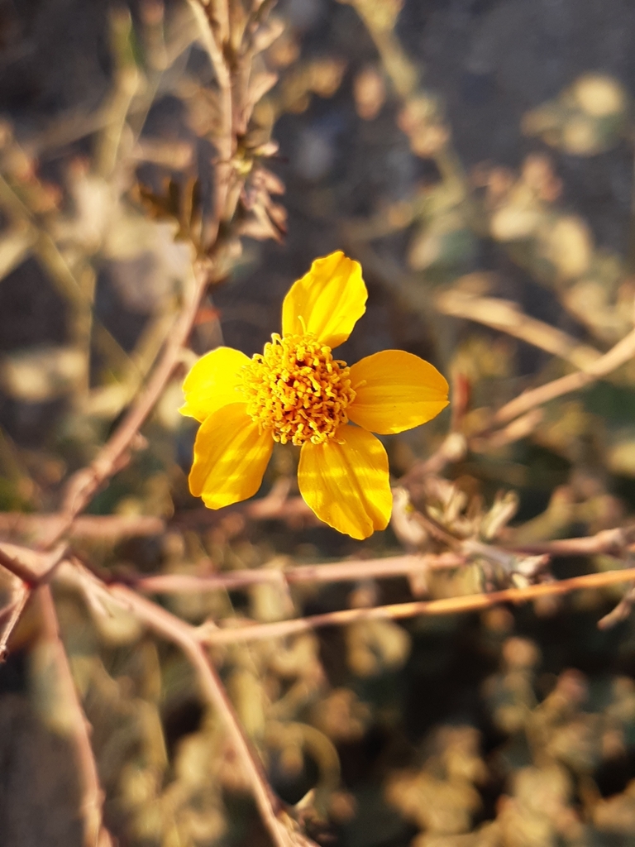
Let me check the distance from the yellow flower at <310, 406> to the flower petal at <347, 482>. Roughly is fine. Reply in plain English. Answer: Just about 1 cm.
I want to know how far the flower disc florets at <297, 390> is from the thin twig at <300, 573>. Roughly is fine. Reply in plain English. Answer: The distance is about 2 cm.
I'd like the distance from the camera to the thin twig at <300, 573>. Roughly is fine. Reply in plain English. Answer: Roughly 11 cm.
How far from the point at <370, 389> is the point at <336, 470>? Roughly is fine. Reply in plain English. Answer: That's roughly 1 cm.
